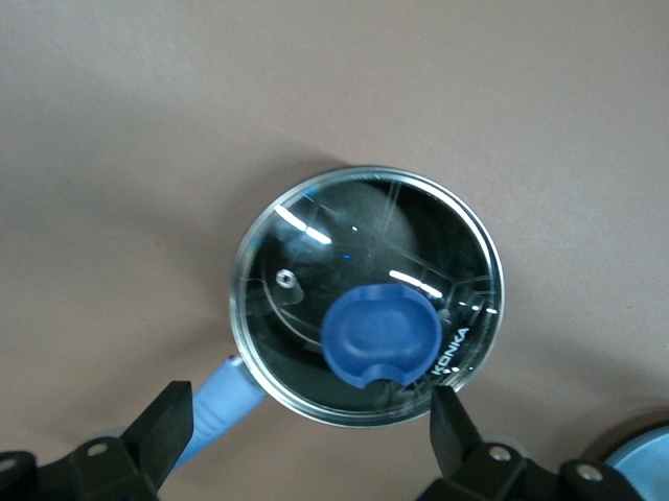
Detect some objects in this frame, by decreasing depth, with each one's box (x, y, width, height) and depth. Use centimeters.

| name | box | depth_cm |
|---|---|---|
| glass pot lid | [230, 166, 274, 261] | 27.4 |
| light blue round object | [321, 284, 121, 105] | 20.4 |

